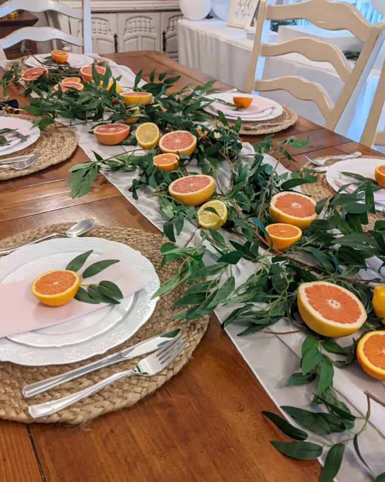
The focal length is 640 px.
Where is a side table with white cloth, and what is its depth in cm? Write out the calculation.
Location: (235, 61)
Endpoints: (178, 33), (370, 103)
Size in the image = √((370 - 178)² + (103 - 33)²) = 204 px
Real size ≈ 116.1 cm
Distance = focal length · real size / size in the image = 640 · 116.1 / 204 = 364.2 cm
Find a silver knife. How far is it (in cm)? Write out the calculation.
Location: (101, 364)
Endpoints: (21, 392), (179, 334)
Size in the image = √((179 - 21)² + (392 - 334)²) = 168 px
Real size ≈ 25.3 cm
Distance = focal length · real size / size in the image = 640 · 25.3 / 168 = 96.4 cm
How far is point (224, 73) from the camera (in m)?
3.867
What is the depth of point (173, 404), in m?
0.941
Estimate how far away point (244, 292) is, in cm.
104.2
